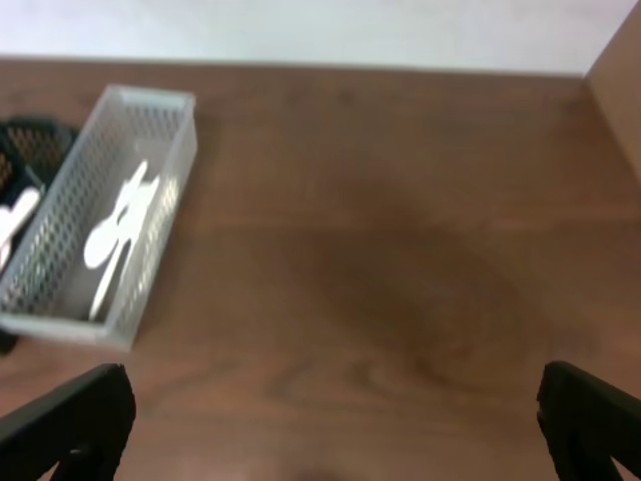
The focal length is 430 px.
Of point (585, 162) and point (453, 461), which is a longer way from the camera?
Point (585, 162)
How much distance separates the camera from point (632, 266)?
About 0.583 m
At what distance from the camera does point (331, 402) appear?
About 0.474 m
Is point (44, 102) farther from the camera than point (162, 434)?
Yep
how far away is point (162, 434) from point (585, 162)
About 0.713 m
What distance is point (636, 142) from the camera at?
About 0.682 m
